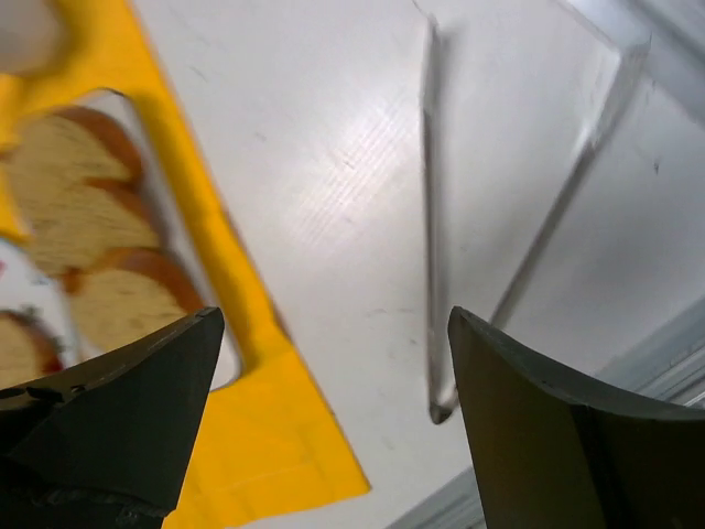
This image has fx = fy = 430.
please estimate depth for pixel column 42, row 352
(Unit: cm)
about 41.8 centimeters
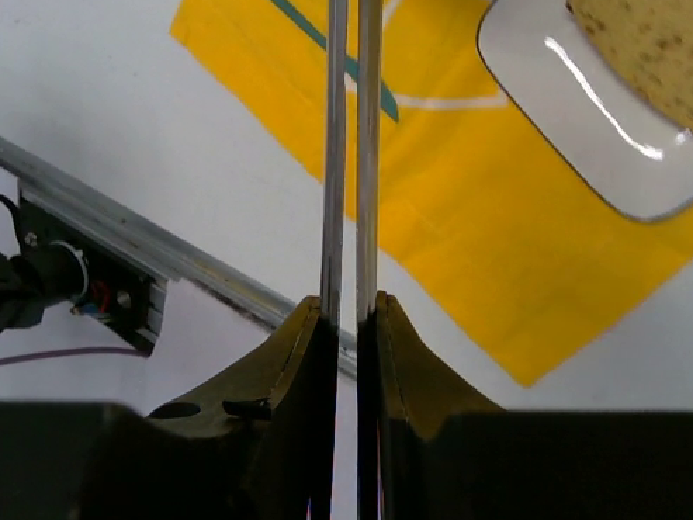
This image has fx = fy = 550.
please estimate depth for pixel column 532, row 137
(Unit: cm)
about 33.8 centimeters
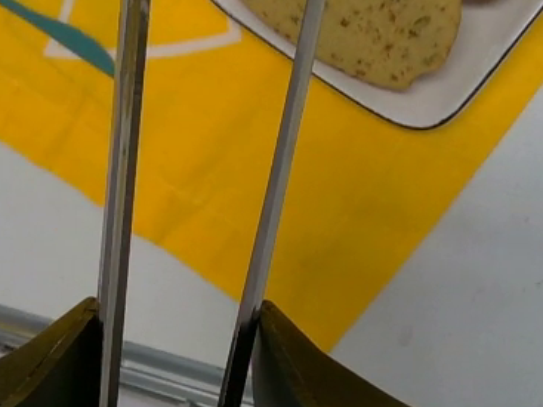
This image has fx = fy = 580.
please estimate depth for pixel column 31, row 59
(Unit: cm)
about 35.8 centimeters
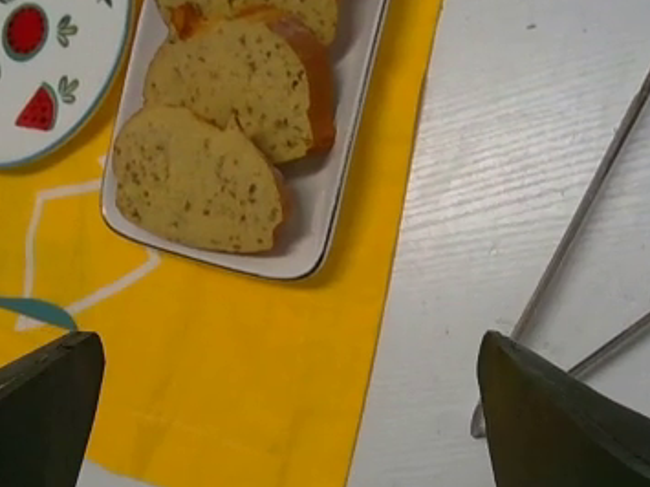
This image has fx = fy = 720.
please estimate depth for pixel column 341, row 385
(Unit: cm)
about 41.0 centimeters
